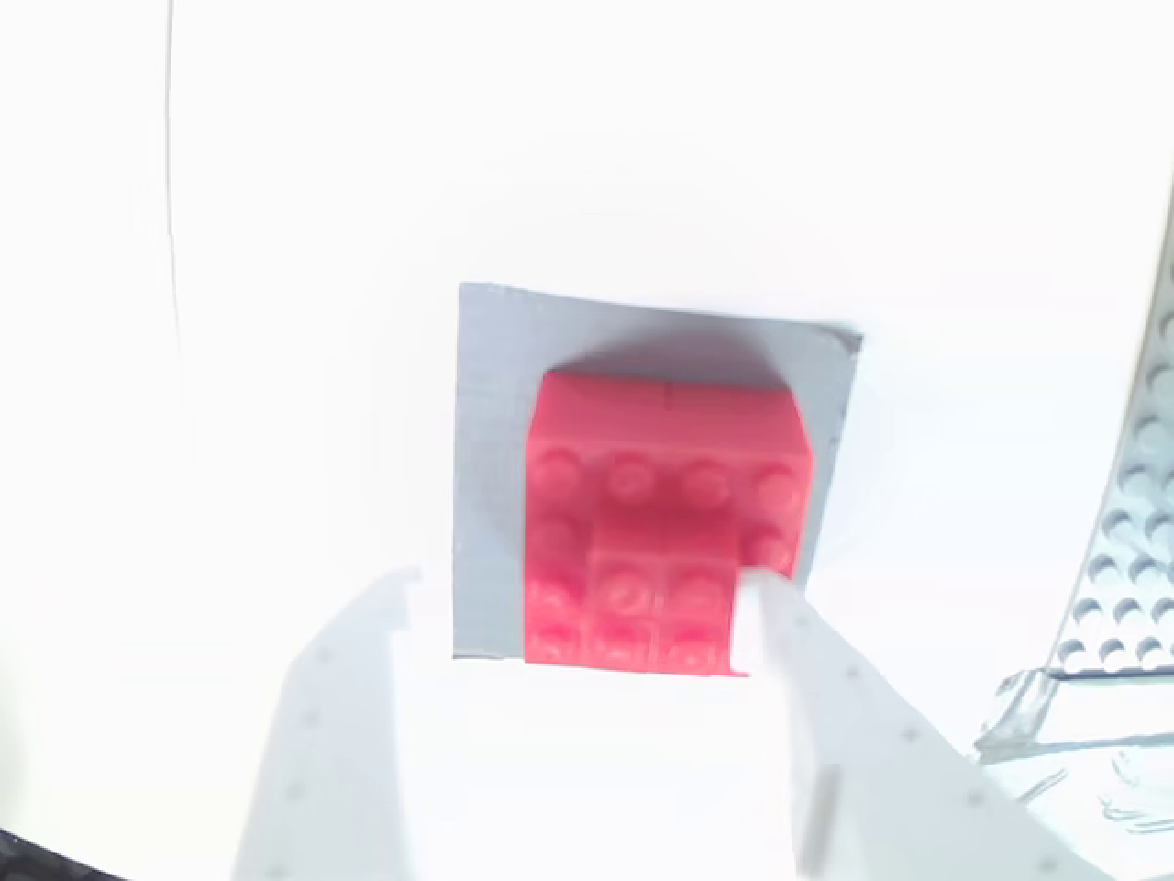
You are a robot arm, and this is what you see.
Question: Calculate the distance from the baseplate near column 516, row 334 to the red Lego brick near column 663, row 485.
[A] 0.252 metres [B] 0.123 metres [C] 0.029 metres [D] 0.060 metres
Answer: [C]

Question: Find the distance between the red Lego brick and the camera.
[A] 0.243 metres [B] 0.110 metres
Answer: [B]

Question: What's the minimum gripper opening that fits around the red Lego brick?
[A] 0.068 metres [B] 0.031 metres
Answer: [B]

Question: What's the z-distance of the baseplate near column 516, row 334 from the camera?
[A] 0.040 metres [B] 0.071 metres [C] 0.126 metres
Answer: [C]

